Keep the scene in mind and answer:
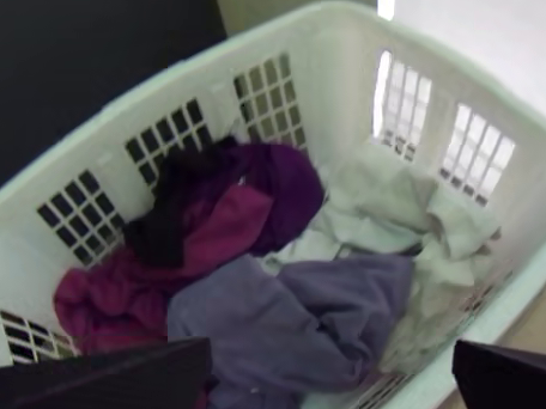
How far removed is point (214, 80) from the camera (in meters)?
0.462

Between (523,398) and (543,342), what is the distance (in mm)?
200

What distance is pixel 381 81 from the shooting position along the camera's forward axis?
1.612 feet

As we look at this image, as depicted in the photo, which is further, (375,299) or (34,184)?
(34,184)

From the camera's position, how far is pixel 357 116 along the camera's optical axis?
0.551 metres

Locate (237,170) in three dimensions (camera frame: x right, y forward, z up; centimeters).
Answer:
(-4.1, 47.8, 4.0)

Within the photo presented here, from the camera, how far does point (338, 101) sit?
1.809 ft

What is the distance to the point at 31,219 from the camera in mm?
409

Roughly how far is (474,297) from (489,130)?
0.574 feet

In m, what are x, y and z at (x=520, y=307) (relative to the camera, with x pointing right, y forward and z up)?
(0.163, 0.232, -0.067)

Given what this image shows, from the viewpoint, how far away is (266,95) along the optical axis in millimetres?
507

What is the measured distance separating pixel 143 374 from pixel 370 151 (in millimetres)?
482

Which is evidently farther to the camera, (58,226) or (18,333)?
(58,226)

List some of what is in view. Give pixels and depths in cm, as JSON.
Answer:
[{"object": "blue-grey garment", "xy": [289, 316], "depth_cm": 34.1}]

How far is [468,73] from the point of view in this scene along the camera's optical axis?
0.373m

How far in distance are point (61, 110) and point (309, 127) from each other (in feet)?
2.179

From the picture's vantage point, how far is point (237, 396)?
0.378 metres

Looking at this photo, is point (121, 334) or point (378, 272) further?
point (121, 334)
